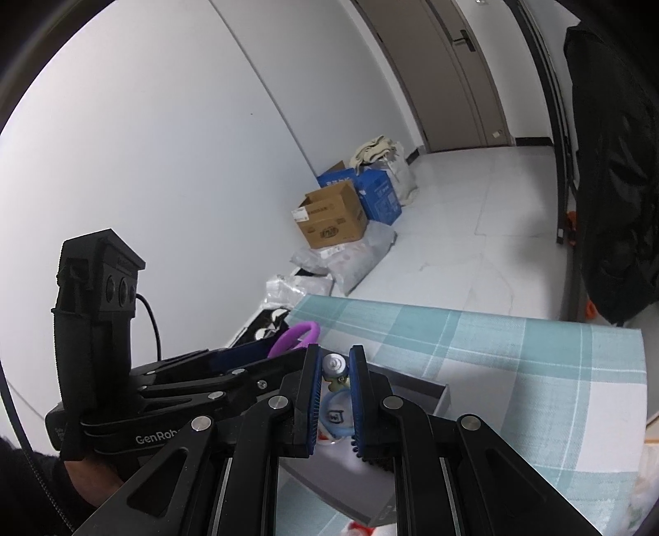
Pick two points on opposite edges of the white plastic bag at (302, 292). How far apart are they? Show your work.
Real size: about 28.2 cm
Opposite edges: (265, 292), (330, 292)
Apparent size = 330 - 265 = 65 px
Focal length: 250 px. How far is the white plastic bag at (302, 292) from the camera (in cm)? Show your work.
Depth = focal length * real size / apparent size = 250 * 28.2 / 65 = 108.5 cm
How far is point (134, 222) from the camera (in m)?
0.67
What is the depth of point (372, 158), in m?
1.20
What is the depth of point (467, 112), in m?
1.56
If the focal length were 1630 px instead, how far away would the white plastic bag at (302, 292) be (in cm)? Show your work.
Depth = focal length * real size / apparent size = 1630 * 28.2 / 65 = 707.2 cm
